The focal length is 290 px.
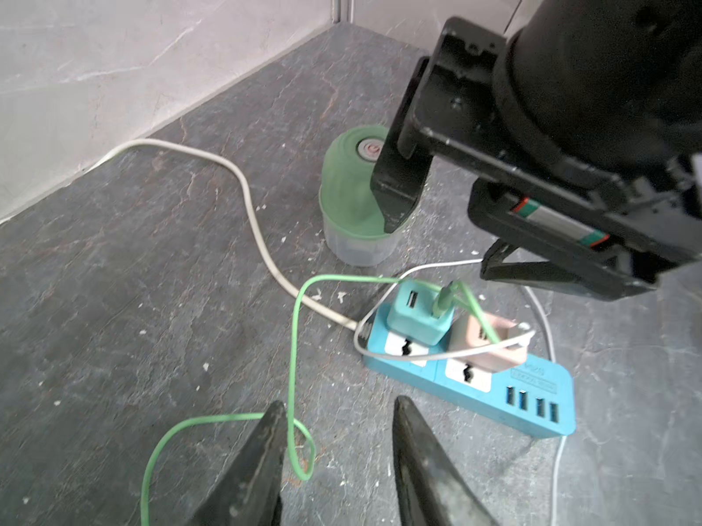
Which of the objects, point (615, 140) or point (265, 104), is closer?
point (615, 140)

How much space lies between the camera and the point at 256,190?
35.4cm

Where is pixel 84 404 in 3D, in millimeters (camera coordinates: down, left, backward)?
(106, 214, -232)

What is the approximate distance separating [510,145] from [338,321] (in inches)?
8.22

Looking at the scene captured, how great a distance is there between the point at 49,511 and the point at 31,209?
0.967 ft

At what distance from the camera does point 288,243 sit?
31.9 cm

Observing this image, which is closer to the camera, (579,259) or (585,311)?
(579,259)

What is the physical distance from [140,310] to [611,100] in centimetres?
33.8

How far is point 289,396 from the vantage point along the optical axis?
0.242 meters

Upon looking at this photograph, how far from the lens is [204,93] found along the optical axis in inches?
18.29

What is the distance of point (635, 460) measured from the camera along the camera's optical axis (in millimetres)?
242

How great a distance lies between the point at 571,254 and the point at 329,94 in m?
0.452

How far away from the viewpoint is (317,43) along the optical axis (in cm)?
54.7

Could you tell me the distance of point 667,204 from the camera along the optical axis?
0.319ft

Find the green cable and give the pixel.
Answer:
(292, 354)

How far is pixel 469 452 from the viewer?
0.236 m

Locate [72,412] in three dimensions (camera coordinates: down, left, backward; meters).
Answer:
(0.111, 0.221, -0.229)

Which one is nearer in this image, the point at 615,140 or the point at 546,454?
the point at 615,140
